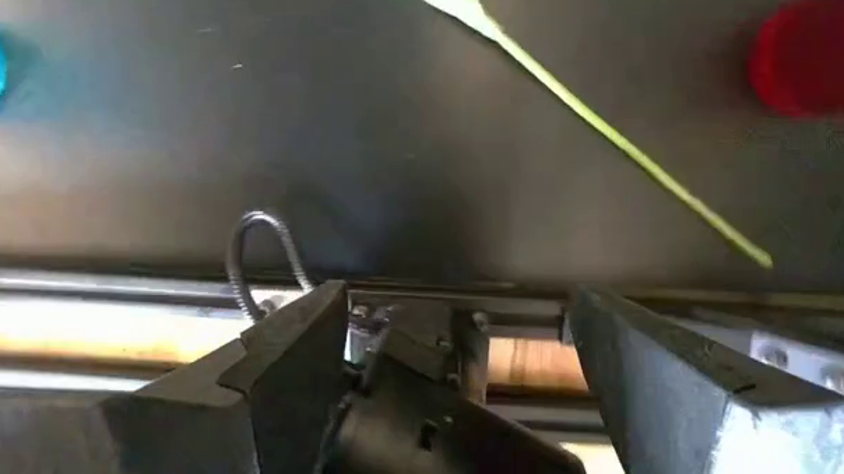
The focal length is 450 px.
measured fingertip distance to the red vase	17.6 cm
